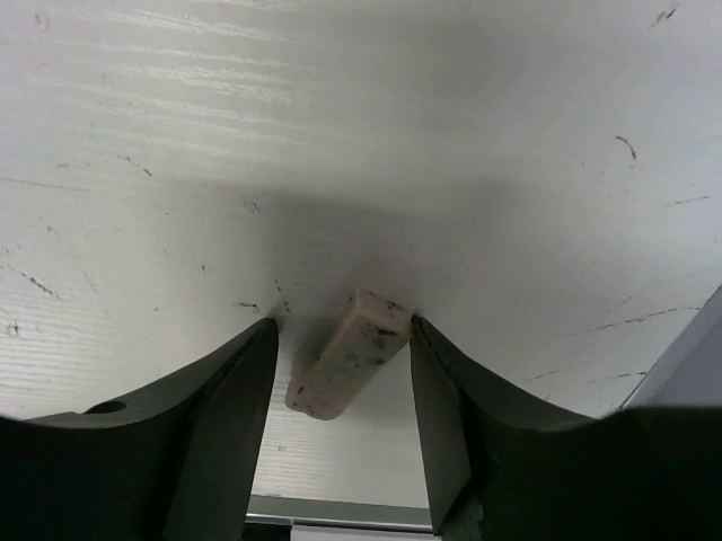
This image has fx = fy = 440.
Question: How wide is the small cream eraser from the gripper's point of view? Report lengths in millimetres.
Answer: Close to 20 millimetres.

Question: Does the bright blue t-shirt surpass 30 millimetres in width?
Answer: This photo doesn't show any bright blue t-shirt.

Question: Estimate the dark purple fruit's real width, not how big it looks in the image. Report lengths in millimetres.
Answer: I don't see any dark purple fruit in this image.

